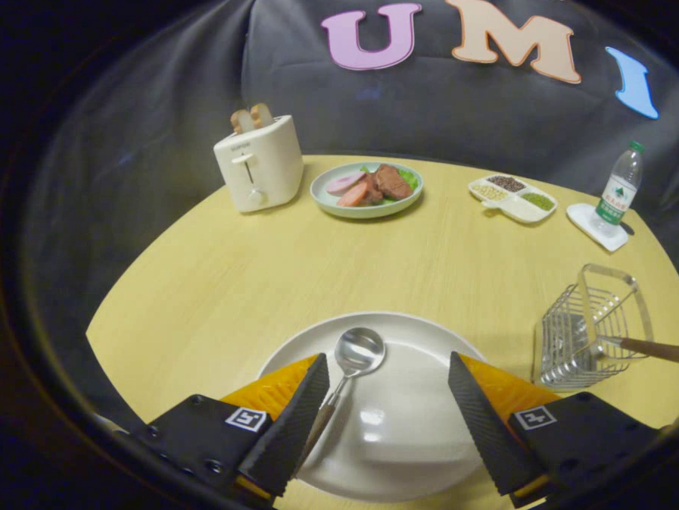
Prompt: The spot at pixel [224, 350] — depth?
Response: Somewhere near 0.249 m.

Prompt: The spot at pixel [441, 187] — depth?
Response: Somewhere near 0.450 m.

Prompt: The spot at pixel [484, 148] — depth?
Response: Somewhere near 0.502 m.

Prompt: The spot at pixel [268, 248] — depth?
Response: Somewhere near 0.382 m.

